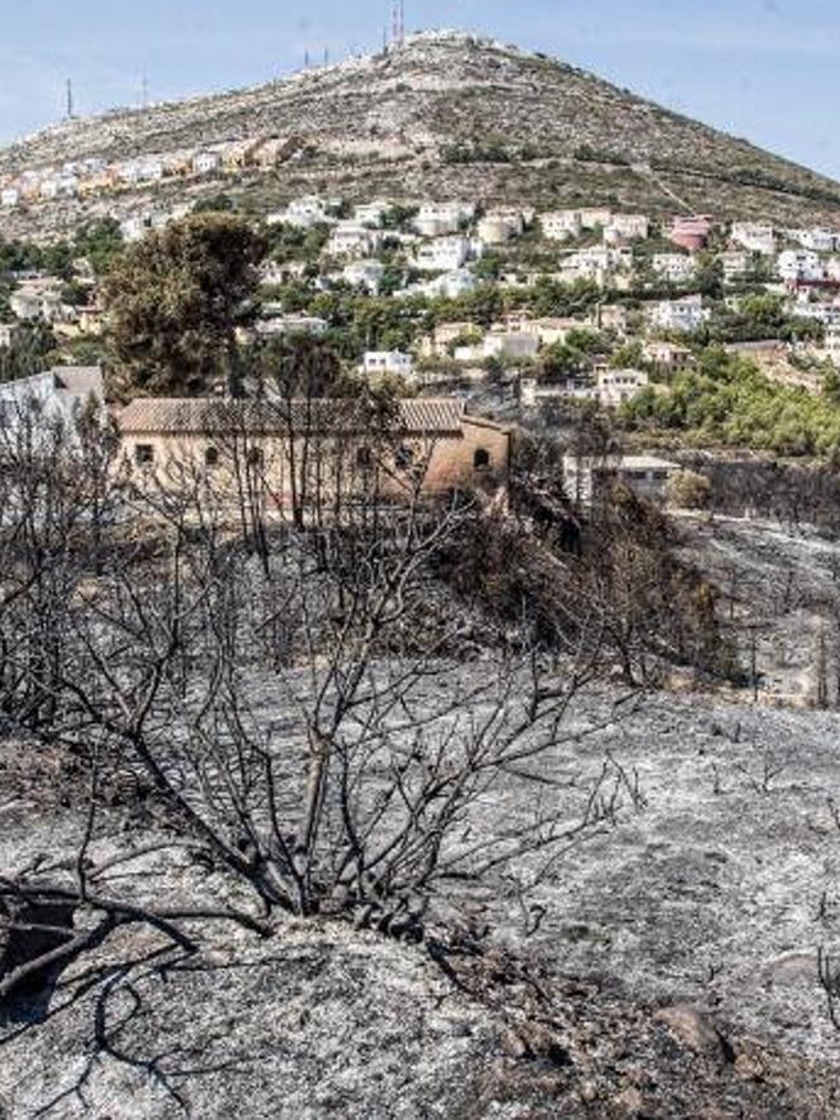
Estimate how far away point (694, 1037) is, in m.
5.88
